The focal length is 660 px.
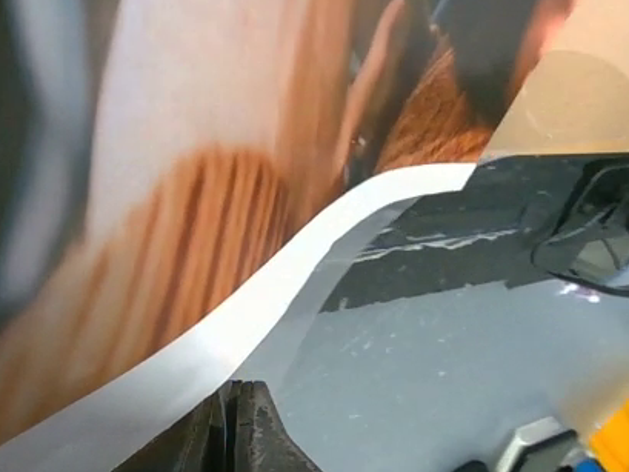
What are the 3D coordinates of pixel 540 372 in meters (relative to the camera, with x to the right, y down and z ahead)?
(0.225, 0.138, 0.671)

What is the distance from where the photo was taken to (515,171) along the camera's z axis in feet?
1.33

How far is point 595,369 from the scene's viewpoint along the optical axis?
2.431ft

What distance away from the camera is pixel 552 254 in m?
0.49

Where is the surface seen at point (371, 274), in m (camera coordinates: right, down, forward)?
(0.034, 0.024, 0.408)

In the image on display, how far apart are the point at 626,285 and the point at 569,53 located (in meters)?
0.31

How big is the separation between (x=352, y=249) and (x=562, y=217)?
17.0cm

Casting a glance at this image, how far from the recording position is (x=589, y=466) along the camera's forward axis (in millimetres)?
878

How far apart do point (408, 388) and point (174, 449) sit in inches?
18.81

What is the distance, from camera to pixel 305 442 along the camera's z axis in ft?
1.76

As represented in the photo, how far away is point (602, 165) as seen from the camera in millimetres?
442

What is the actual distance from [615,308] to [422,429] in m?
0.21

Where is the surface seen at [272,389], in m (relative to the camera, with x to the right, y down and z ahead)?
(-0.030, 0.107, 0.455)

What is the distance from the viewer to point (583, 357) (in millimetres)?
691

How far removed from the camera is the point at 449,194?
0.39m

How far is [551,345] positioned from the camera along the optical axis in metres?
0.63
